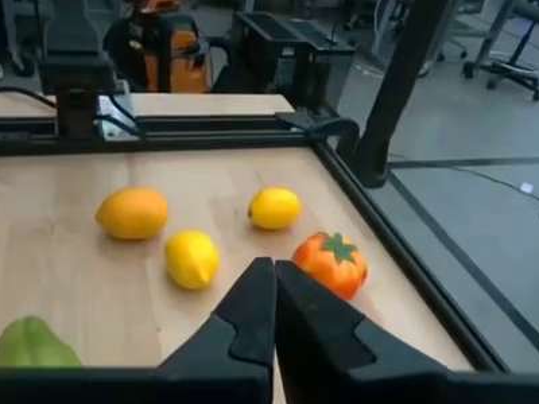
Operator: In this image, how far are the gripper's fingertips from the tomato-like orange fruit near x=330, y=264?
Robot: Close to 13.5 inches.
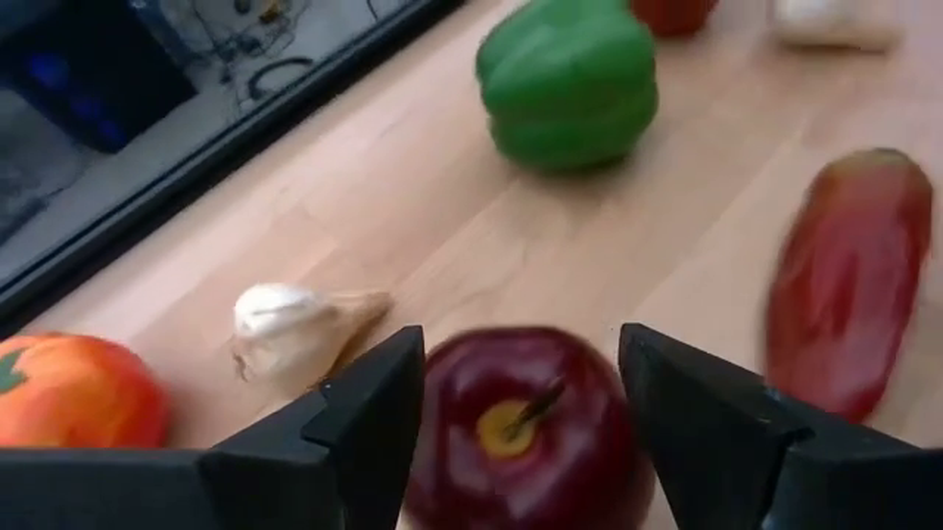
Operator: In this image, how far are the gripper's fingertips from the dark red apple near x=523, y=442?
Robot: Close to 0.8 inches.
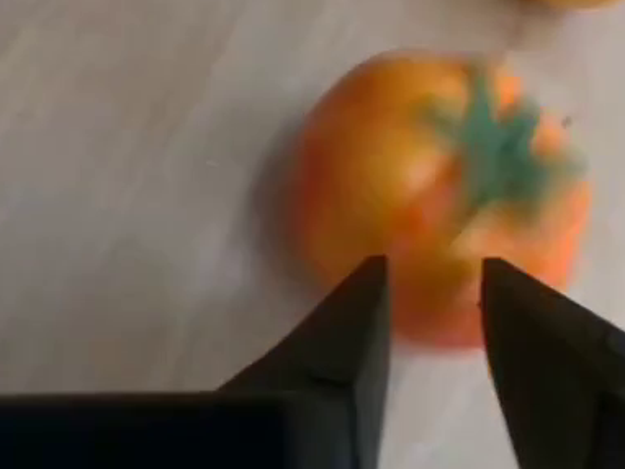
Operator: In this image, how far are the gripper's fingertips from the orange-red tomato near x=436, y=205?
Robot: Close to 0.7 inches.
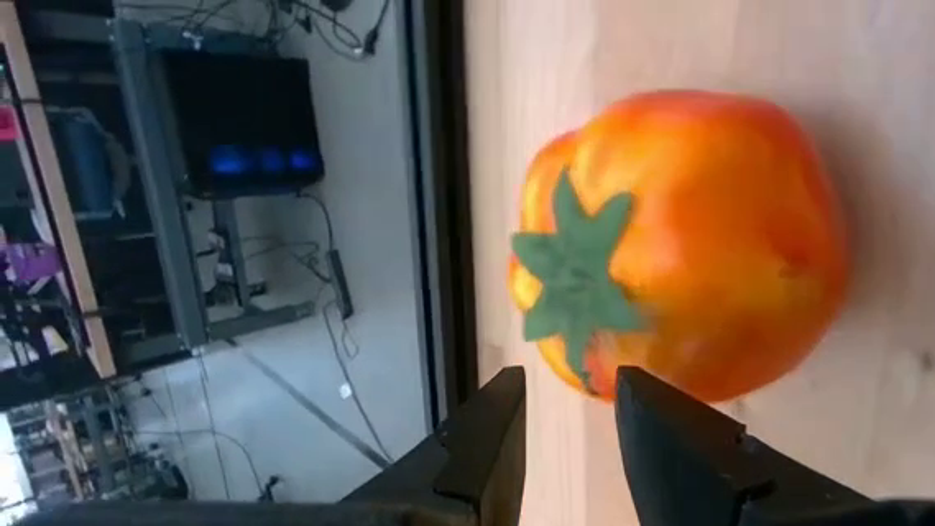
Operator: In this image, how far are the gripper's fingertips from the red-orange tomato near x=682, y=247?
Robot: Close to 1.4 inches.
